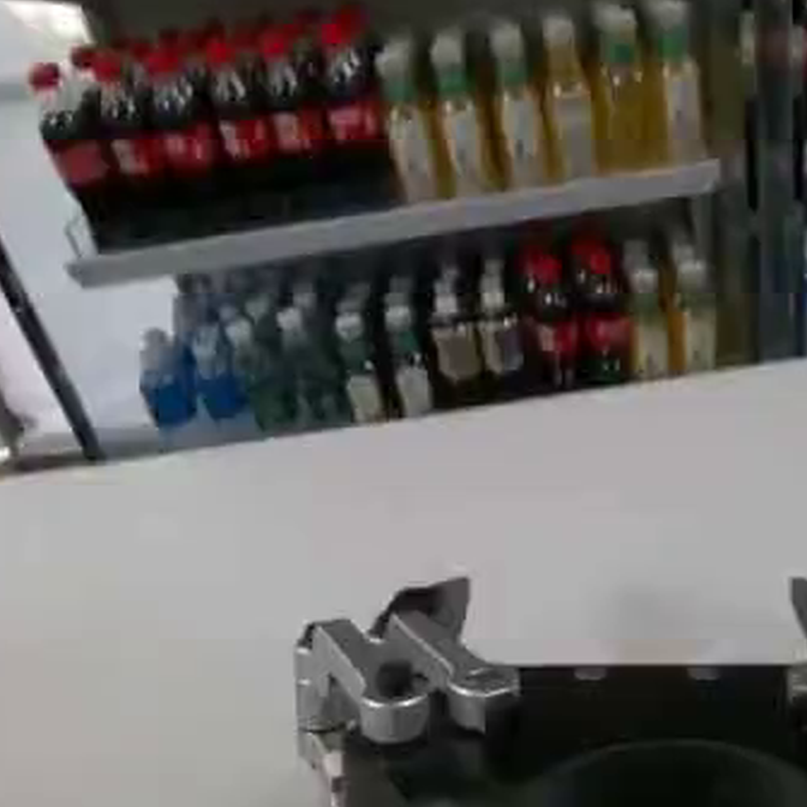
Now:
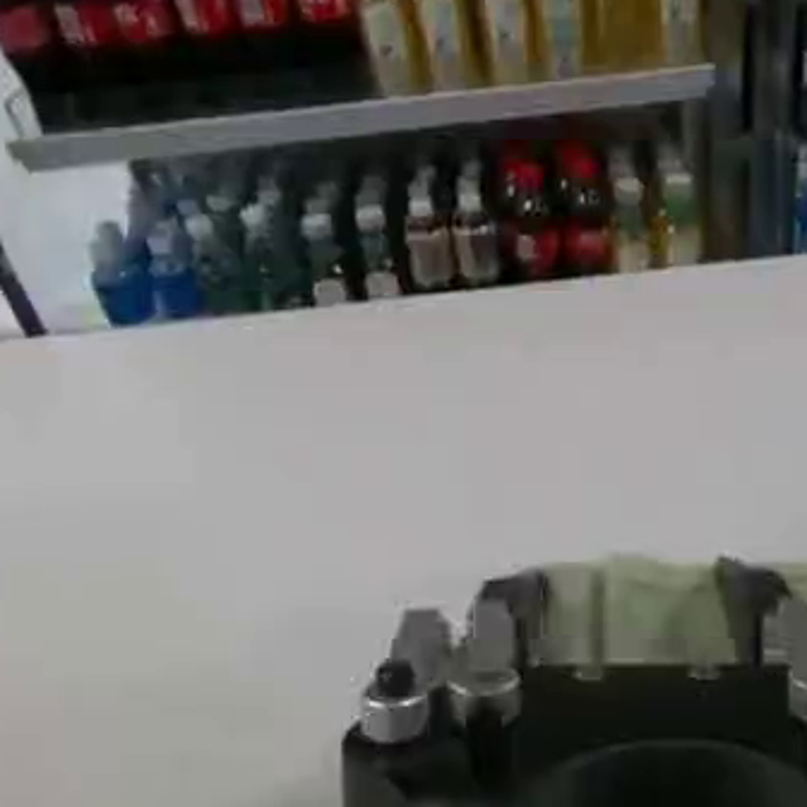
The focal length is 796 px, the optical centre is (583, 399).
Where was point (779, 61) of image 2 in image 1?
[780, 153]
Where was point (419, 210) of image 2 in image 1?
[444, 307]
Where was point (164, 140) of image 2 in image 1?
[207, 254]
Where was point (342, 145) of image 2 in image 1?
[371, 251]
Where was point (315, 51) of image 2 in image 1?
[347, 168]
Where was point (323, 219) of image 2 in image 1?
[354, 320]
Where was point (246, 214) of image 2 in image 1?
[282, 318]
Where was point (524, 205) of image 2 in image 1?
[545, 299]
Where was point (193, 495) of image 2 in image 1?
[251, 603]
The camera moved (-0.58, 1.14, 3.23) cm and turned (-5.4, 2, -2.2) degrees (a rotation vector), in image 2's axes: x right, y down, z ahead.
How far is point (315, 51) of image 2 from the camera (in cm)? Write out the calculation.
In image 1: (347, 168)
Lens distortion: small
Corrected for the turn = (347, 168) rotated by (5.4, -2, 2.2) degrees = (319, 71)
Shift in y = 71 - 51 = 20 px
Pixels from centre = 71 - 399 = -328 px
Depth = (focal length * move down - pixels from centre * move ahead) / shift = (796 * 1.14 - (-328) * 3.23) / 20 = (907.44 - (-1059.44)) / 20 = 1966.88 / 20 = 98.3 cm
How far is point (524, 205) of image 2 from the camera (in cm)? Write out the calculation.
In image 1: (545, 299)
Lens distortion: small
Corrected for the turn = (545, 299) rotated by (5.4, -2, 2.2) degrees = (522, 219)
Shift in y = 219 - 205 = 14 px
Pixels from centre = 219 - 399 = -180 px
Depth = (focal length * move down - pixels from centre * move ahead) / shift = (796 * 1.14 - (-180) * 3.23) / 14 = (907.44 - (-581.4)) / 14 = 1488.84 / 14 = 106.3 cm
